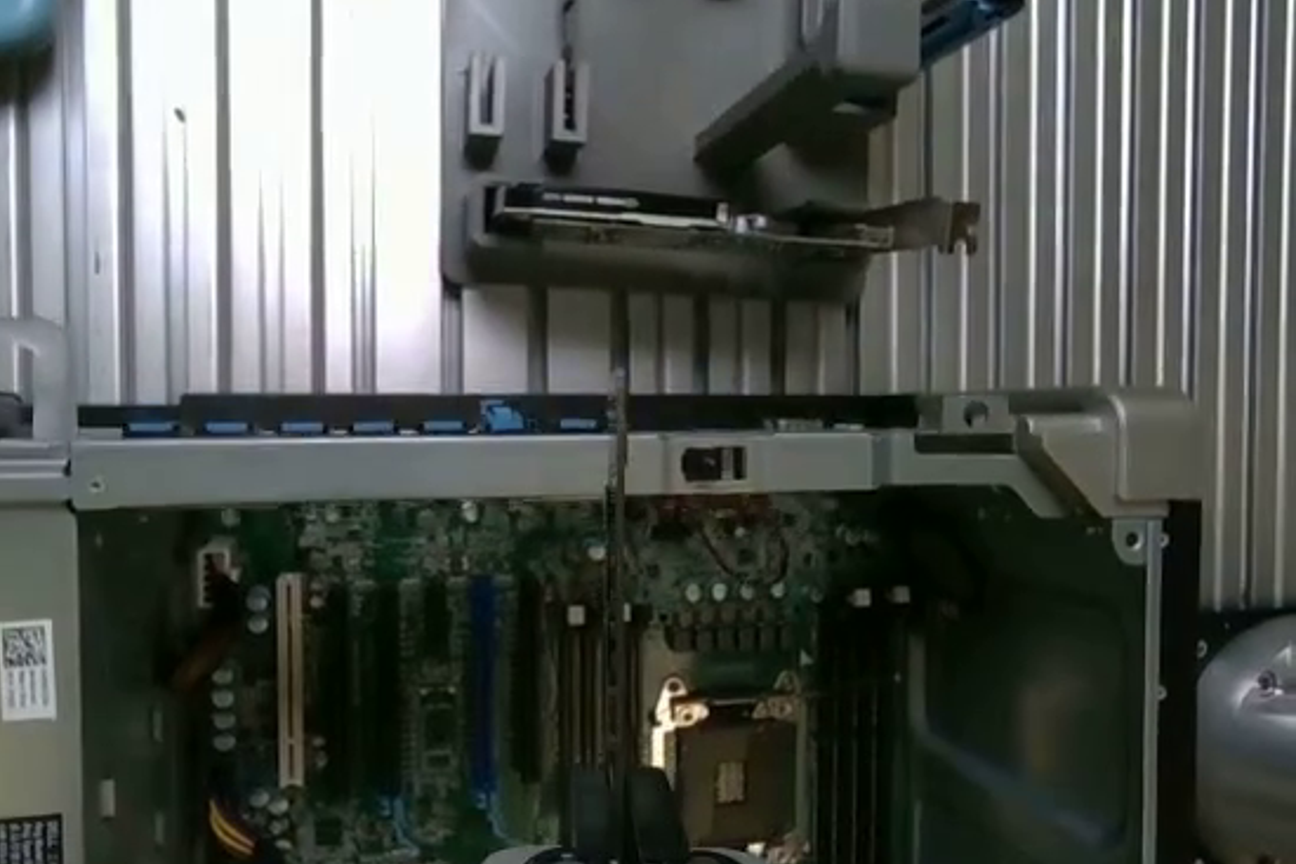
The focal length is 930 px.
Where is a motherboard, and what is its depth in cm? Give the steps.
Pixel: (397, 669)
Opposite edges: (194, 725), (819, 662)
Size in pixels = sqrt((819 - 194)**2 + (725 - 662)**2) = 628 px
True size ~ 28.2 cm
Distance = focal length * true size / size in pixels = 930 * 28.2 / 628 = 41.8 cm
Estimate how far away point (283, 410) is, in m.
0.394
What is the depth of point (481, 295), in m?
0.423
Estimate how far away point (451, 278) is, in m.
0.419
